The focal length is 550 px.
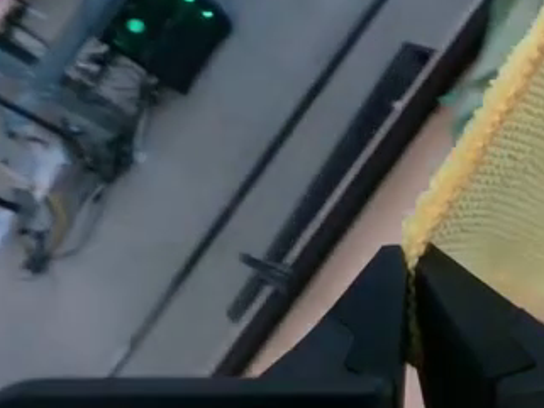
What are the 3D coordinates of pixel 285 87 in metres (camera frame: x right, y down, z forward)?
(0.060, -0.477, 2.231)

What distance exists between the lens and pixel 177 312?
2.125m

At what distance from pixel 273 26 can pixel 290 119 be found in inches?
25.21

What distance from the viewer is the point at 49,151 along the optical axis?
3.337 m

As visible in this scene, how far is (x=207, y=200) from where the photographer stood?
7.516ft

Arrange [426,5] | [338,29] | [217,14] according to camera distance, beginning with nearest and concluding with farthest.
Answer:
[426,5] < [338,29] < [217,14]

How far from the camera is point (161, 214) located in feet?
8.178

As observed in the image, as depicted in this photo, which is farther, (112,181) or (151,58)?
(112,181)

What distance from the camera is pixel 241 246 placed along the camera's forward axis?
2017 mm

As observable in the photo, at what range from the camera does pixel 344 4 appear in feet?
7.188

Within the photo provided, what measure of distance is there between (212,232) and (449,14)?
118.5cm

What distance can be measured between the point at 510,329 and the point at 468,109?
1.369ft

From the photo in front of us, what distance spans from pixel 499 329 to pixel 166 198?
2.506 metres

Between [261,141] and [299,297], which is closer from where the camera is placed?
[299,297]

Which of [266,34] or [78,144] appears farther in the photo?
[78,144]

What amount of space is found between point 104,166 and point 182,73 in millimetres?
688

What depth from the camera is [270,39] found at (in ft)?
8.146

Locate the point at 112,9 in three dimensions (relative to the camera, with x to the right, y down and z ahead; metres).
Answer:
(-0.714, -0.889, 2.573)

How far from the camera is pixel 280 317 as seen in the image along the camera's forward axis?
52.7 cm

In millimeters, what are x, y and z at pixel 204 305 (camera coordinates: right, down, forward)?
(-231, 358, 2024)

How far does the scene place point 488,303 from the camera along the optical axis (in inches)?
2.92

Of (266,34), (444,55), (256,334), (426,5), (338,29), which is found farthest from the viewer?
(266,34)

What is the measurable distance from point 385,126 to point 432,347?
1.469 ft
